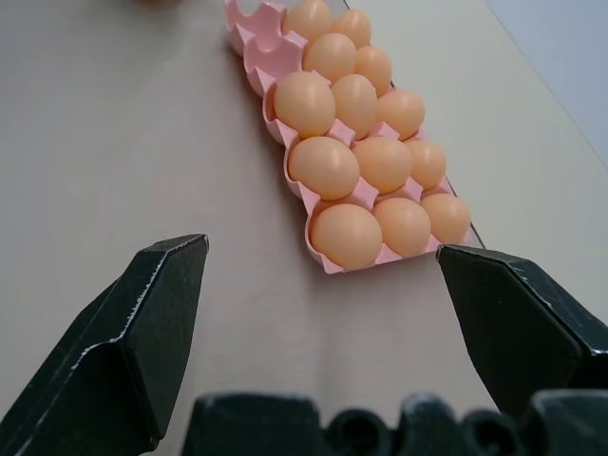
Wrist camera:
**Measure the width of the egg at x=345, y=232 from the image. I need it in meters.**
0.040 meters or so.

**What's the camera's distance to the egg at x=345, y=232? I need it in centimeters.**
Estimated at 20.9 centimeters.

